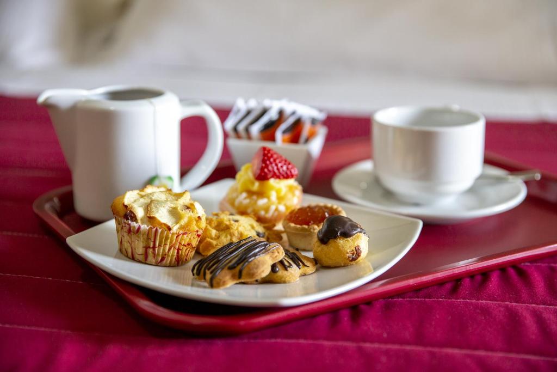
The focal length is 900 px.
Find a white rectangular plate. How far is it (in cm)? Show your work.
Location: (255, 296)
Edge pixels: (77, 254), (412, 245)
Size in the image = sqrt((412 - 77)^2 + (254 - 245)^2) = 335 px
Physical size ≈ 20.8 cm
Distance from the camera = focal length * physical size / size in the image = 900 * 20.8 / 335 = 55.9 cm
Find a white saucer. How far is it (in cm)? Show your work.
Location: (444, 213)
Edge pixels: (332, 188), (523, 200)
Size in the image = sqrt((523 - 332)^2 + (200 - 188)^2) = 191 px
Physical size ≈ 14.8 cm
Distance from the camera = focal length * physical size / size in the image = 900 * 14.8 / 191 = 69.7 cm
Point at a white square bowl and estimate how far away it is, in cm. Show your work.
Location: (285, 150)
Edge pixels: (228, 148), (320, 154)
Size in the image = sqrt((320 - 228)^2 + (154 - 148)^2) = 92 px
Physical size ≈ 7.4 cm
Distance from the camera = focal length * physical size / size in the image = 900 * 7.4 / 92 = 72.4 cm
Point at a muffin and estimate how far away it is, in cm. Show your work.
Location: (158, 226)
Edge pixels: (112, 212), (200, 235)
Size in the image = sqrt((200 - 112)^2 + (235 - 212)^2) = 91 px
Physical size ≈ 5.8 cm
Distance from the camera = focal length * physical size / size in the image = 900 * 5.8 / 91 = 57.4 cm
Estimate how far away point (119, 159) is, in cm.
63.5
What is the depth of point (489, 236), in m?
0.645
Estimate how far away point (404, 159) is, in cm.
67.1
